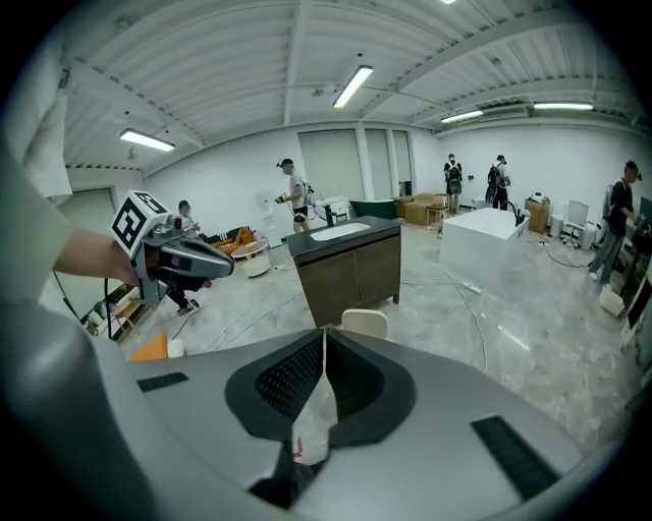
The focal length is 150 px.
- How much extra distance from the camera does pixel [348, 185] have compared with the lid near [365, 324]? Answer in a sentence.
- The extra depth of pixel [348, 185] over the lid near [365, 324] is 3.39 metres.
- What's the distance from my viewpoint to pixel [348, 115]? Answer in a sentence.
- In this image, the depth of pixel [348, 115] is roughly 3.03 metres.
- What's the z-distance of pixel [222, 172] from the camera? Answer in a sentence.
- Pixel [222, 172] lies at roughly 3.00 metres from the camera.
